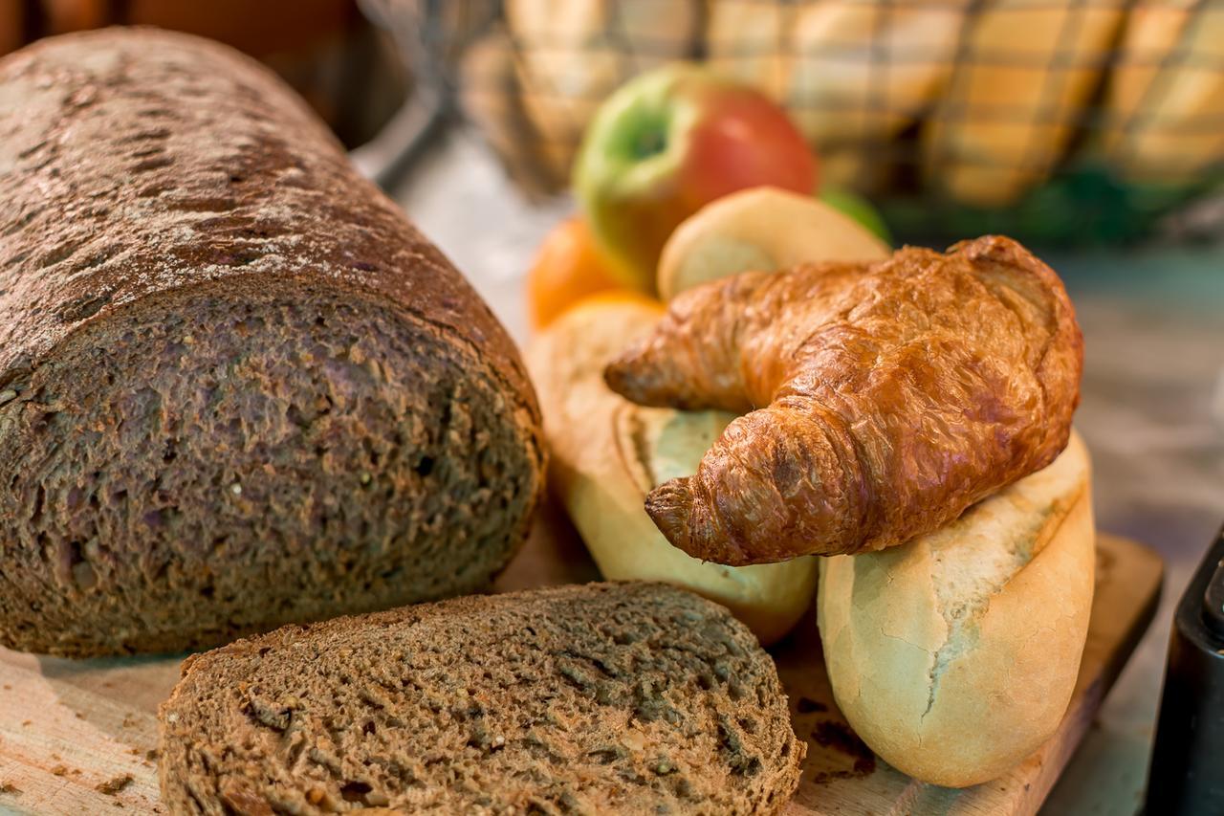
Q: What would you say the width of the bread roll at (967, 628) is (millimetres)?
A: 58 millimeters
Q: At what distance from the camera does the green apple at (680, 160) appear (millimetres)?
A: 575 millimeters
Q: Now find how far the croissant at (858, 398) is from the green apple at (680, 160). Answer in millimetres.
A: 214 millimeters
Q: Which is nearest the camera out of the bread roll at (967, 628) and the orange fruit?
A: The bread roll
